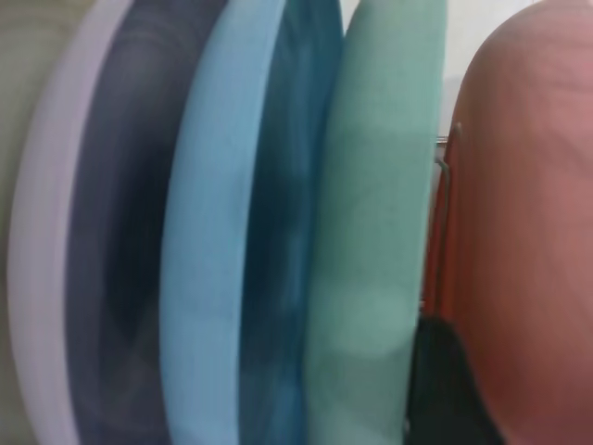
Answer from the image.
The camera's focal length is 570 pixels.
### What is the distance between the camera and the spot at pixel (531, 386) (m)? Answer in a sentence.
The spot at pixel (531, 386) lies at roughly 0.124 metres from the camera.

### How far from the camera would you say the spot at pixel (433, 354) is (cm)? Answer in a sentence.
The spot at pixel (433, 354) sits 10.6 centimetres from the camera.

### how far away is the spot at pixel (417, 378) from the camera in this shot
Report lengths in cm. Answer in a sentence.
The camera sees the spot at pixel (417, 378) at a depth of 10.2 centimetres.

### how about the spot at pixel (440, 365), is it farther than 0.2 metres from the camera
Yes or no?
no

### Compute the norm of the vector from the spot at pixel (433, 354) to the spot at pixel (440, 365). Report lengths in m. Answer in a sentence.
distance from the spot at pixel (433, 354) to the spot at pixel (440, 365) is roughly 0.003 metres

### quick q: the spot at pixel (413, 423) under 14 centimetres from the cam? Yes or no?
yes

